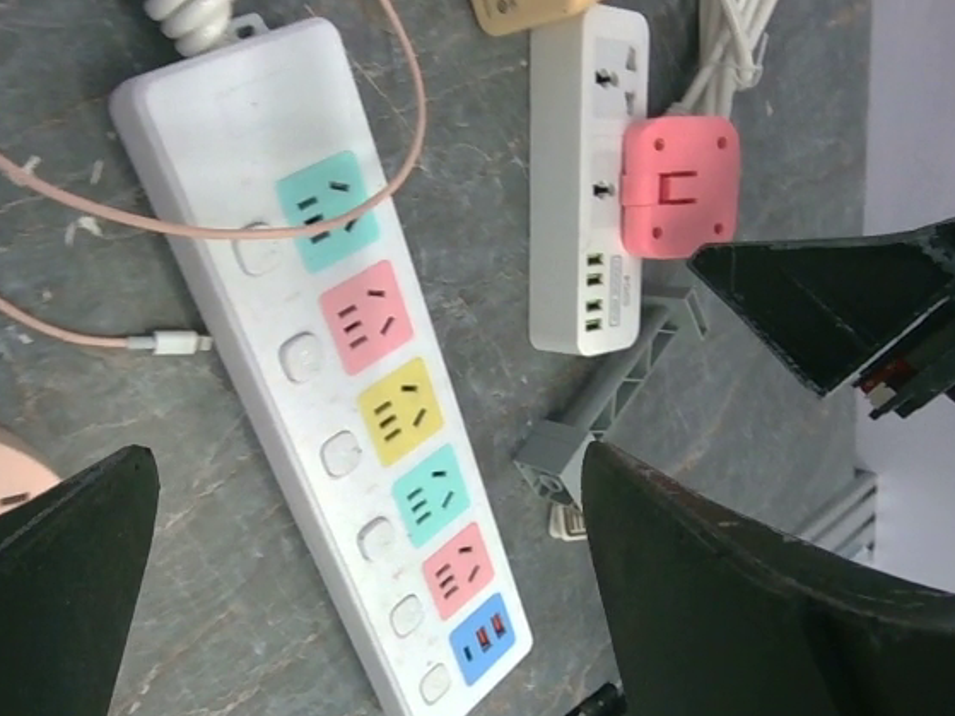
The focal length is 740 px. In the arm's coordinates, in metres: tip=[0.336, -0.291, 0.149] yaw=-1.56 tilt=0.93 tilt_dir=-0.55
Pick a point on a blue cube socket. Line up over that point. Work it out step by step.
Blue cube socket: pixel (482, 638)
Spot straight below the gripper: (143, 382)
Gap right in the picture ≈ 0.143 m
Gap up in the picture ≈ -0.132 m
Picture right, in the arm's axes = (cos(yaw), sin(yaw)) = (cos(-1.56), sin(-1.56)) = (0.011, -1.000)
Picture up, in the arm's axes = (-sin(yaw), cos(yaw)) = (1.000, 0.011)
Move = gap right * picture right + gap up * picture up = 0.143 * (0.011, -1.000) + (-0.132) * (1.000, 0.011) = (-0.130, -0.144) m
New position = tip + move = (0.336, -0.291) + (-0.130, -0.144) = (0.206, -0.435) m
Length of the move = sqrt((-0.130)^2 + (-0.144)^2) = 0.194 m
Lined up already (within 0.02 m)? 0.194 >= 0.02, so no
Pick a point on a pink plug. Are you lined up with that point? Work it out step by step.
Pink plug: pixel (682, 147)
Spot straight below the gripper: (143, 382)
Gap right in the picture ≈ 0.237 m
Gap up in the picture ≈ 0.092 m
Picture right, in the arm's axes = (cos(yaw), sin(yaw)) = (cos(-1.56), sin(-1.56)) = (0.011, -1.000)
Picture up, in the arm's axes = (-sin(yaw), cos(yaw)) = (1.000, 0.011)
Move = gap right * picture right + gap up * picture up = 0.237 * (0.011, -1.000) + 0.092 * (1.000, 0.011) = (0.095, -0.236) m
New position = tip + move = (0.336, -0.291) + (0.095, -0.236) = (0.431, -0.527) m
Length of the move = sqrt(0.095^2 + (-0.236)^2) = 0.254 m
Lined up (within 0.02 m)? 0.254 >= 0.02, so no
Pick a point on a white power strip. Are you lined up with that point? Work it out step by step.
White power strip: pixel (240, 122)
Spot straight below the gripper: (143, 382)
Gap right in the picture ≈ 0.024 m
Gap up in the picture ≈ 0.086 m
Picture right, in the arm's axes = (cos(yaw), sin(yaw)) = (cos(-1.56), sin(-1.56)) = (0.011, -1.000)
Picture up, in the arm's axes = (-sin(yaw), cos(yaw)) = (1.000, 0.011)
Move = gap right * picture right + gap up * picture up = 0.024 * (0.011, -1.000) + 0.086 * (1.000, 0.011) = (0.086, -0.023) m
New position = tip + move = (0.336, -0.291) + (0.086, -0.023) = (0.422, -0.314) m
Length of the move = sqrt(0.086^2 + (-0.023)^2) = 0.089 m
Lined up (within 0.02 m)? 0.089 >= 0.02, so no
